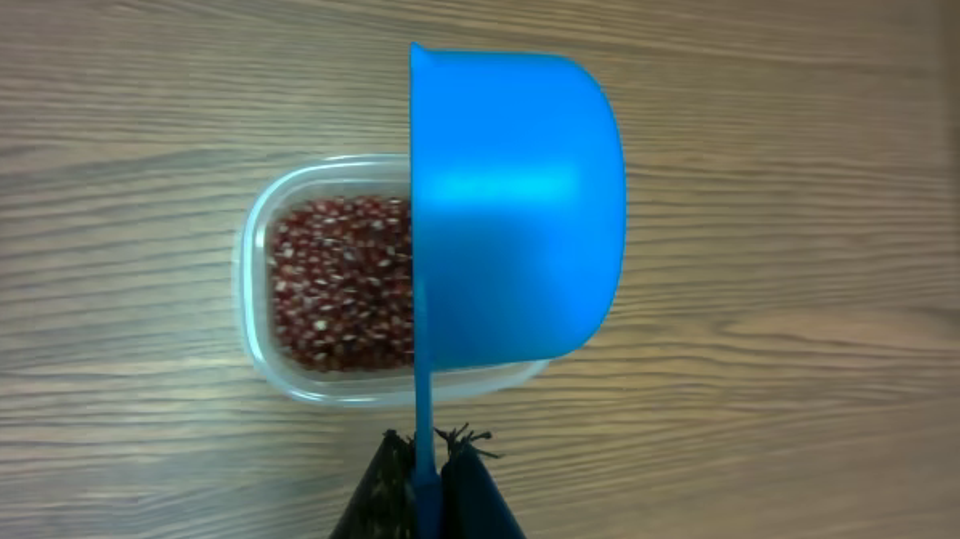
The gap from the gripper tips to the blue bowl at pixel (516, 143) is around 62 mm.
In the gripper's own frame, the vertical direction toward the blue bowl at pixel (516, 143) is up.
